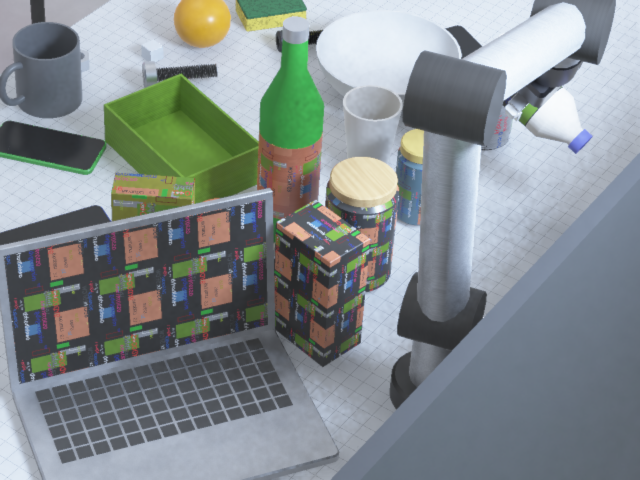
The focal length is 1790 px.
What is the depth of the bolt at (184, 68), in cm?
249.1
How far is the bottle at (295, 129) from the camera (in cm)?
213.1
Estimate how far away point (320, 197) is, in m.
2.271
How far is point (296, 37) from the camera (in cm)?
202.4
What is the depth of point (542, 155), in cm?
235.9
